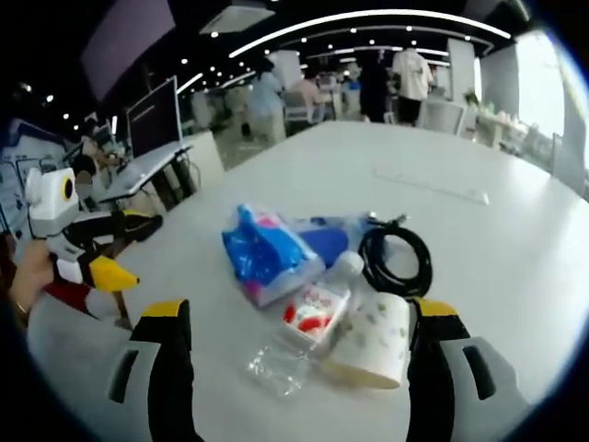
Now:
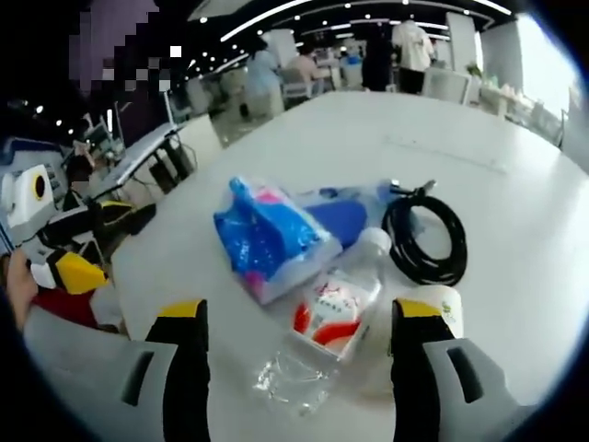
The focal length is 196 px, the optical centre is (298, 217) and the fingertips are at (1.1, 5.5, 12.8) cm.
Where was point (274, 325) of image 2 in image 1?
[268, 323]
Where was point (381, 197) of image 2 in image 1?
[361, 226]
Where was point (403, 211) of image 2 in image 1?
[377, 239]
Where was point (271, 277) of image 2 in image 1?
[268, 285]
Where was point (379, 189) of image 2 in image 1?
[360, 220]
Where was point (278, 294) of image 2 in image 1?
[273, 298]
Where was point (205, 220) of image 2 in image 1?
[211, 235]
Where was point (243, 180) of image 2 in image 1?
[248, 207]
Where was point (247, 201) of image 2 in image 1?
[251, 224]
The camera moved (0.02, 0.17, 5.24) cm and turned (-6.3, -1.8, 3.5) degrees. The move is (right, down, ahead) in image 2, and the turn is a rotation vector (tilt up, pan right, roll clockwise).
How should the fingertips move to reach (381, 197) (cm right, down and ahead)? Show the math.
Match in image 1: (361, 226)
Lens distortion: too large to triangulate
Estimated depth ≈ 22.9 cm
Right of the camera ≈ 10.4 cm
Down from the camera ≈ -2.5 cm
From the fingertips = (right, down, depth) − fingertips = (10.4, -2.5, 22.9) − (1.1, 5.5, 12.8) = (9.3, -8.0, 10.1) cm
Is that point where the fingertips would close? no
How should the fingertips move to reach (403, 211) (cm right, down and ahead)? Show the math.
Match in image 1: (377, 239)
Lens distortion: too large to triangulate
Estimated depth ≈ 18.5 cm
Right of the camera ≈ 11.1 cm
Down from the camera ≈ -0.7 cm
From the fingertips = (right, down, depth) − fingertips = (11.1, -0.7, 18.5) − (1.1, 5.5, 12.8) = (10.0, -6.2, 5.7) cm
Is that point where the fingertips would close? no
